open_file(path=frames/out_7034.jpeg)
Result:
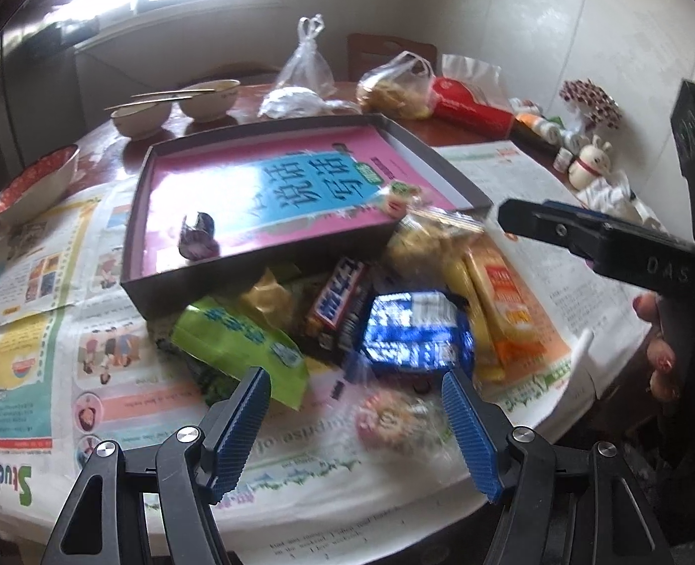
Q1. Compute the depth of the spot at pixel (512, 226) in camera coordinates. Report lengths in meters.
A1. 0.143 metres

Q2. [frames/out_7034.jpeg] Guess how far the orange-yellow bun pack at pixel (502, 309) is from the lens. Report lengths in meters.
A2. 0.185 metres

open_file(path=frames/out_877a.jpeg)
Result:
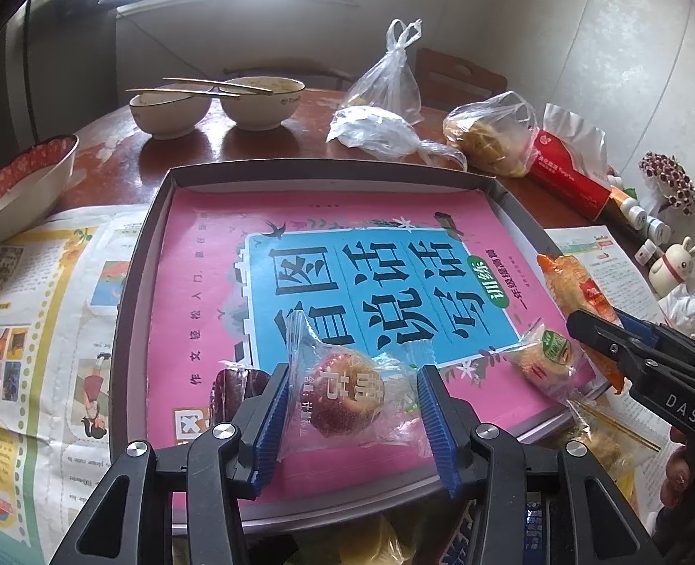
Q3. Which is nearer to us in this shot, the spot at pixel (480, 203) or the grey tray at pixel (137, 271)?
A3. the grey tray at pixel (137, 271)

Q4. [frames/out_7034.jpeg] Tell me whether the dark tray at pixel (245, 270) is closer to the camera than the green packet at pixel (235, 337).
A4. no

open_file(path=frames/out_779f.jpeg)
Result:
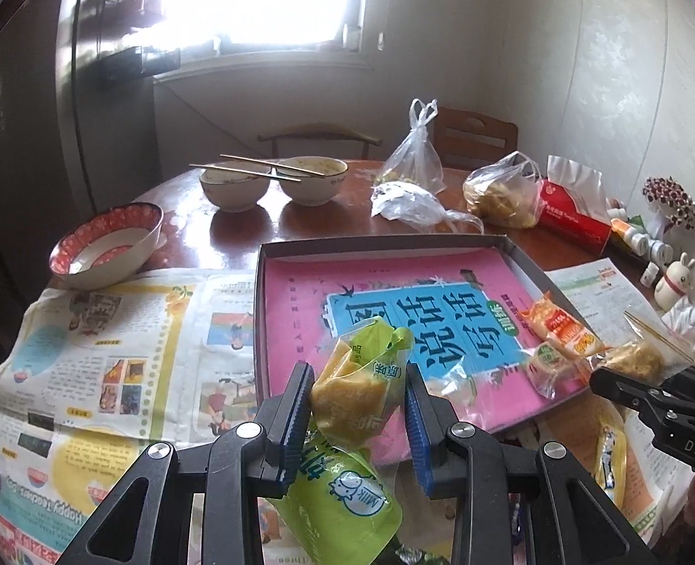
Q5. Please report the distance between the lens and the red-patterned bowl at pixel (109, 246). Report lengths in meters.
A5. 0.337 metres

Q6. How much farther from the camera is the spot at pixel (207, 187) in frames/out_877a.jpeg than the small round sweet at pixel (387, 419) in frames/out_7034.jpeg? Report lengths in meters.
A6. 0.081 metres

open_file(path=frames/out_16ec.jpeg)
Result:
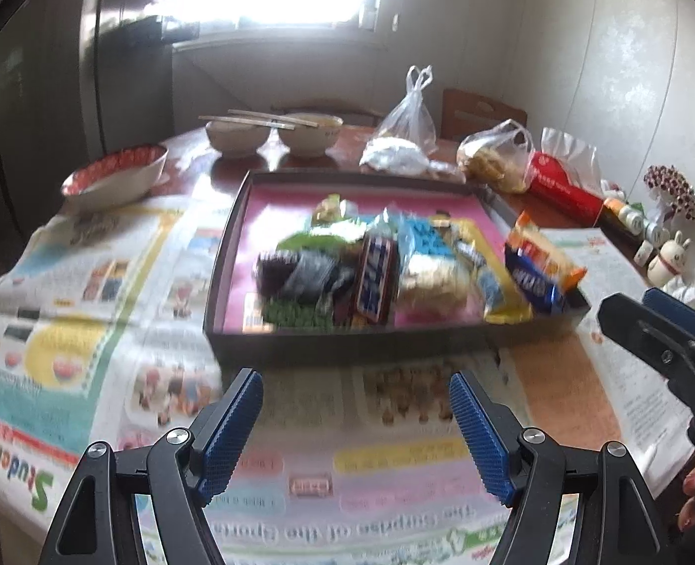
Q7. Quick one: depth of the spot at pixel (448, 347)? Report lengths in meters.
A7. 0.196 metres

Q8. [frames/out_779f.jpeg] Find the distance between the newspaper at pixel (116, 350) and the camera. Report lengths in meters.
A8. 0.217 metres

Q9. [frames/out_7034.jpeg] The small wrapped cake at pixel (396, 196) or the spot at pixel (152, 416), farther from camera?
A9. the small wrapped cake at pixel (396, 196)

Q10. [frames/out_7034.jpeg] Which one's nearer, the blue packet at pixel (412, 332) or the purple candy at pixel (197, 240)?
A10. the blue packet

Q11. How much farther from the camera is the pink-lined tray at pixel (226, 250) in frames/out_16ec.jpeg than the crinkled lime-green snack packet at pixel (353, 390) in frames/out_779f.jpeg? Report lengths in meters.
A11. 0.127 metres

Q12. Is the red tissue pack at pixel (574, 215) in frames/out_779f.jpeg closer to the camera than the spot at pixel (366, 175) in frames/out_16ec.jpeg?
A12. no

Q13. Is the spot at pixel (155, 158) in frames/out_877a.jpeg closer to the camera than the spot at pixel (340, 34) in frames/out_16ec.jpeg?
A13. yes

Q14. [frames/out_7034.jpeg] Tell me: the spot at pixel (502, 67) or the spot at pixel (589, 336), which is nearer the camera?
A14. the spot at pixel (589, 336)

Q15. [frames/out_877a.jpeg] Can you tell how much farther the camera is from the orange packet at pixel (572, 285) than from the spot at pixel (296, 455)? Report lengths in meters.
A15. 0.042 metres

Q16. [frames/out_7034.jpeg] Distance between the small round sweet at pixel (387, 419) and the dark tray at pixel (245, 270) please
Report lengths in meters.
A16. 0.123 metres

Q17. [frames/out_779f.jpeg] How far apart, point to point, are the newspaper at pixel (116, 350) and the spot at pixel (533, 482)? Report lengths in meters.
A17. 0.305 metres

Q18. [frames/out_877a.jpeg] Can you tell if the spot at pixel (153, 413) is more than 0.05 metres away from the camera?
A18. yes

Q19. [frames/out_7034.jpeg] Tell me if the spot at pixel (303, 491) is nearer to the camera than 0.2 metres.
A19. yes

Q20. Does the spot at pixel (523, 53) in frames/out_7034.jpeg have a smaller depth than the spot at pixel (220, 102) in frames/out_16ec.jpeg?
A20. yes

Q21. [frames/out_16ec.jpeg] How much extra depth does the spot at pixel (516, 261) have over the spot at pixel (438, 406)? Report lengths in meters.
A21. 0.042 metres

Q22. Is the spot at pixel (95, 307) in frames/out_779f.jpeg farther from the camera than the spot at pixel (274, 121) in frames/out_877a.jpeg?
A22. no

